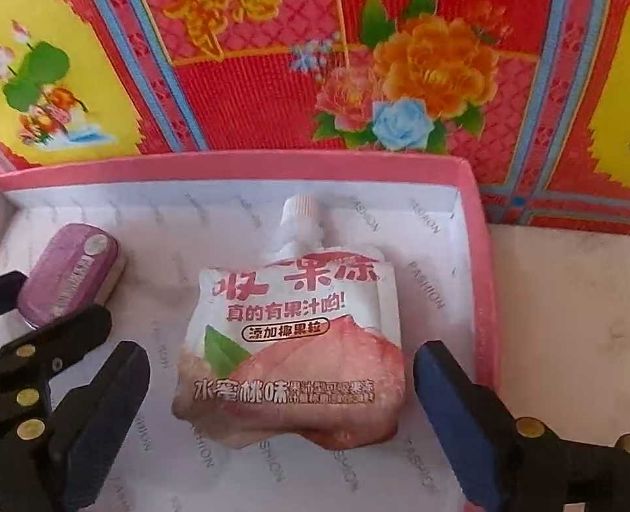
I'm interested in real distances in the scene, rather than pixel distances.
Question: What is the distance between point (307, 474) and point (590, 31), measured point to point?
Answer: 0.172 m or so.

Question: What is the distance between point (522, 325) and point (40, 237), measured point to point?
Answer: 0.257 m or so.

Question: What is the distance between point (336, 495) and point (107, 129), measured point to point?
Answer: 0.181 m or so.

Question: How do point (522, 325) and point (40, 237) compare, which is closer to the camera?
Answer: The closer one is point (522, 325).

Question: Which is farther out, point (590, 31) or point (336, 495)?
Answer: Looks like point (336, 495).

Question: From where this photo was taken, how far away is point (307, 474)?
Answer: The depth is 0.125 m.

